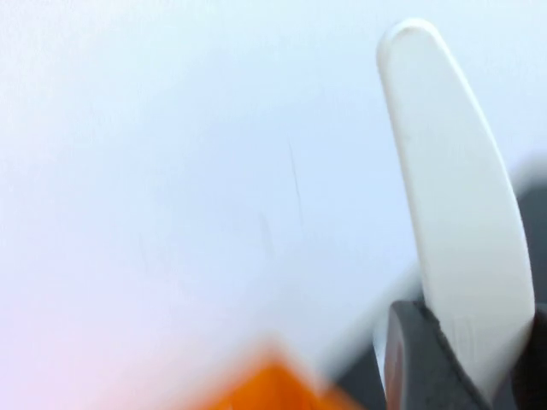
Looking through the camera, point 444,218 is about 10.4 cm away.
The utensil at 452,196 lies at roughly 10.4 cm from the camera.
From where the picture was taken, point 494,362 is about 10.6 cm away.
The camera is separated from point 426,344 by 9.0 cm.
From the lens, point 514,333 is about 10.6 cm away.
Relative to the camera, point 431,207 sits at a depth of 10.4 cm.
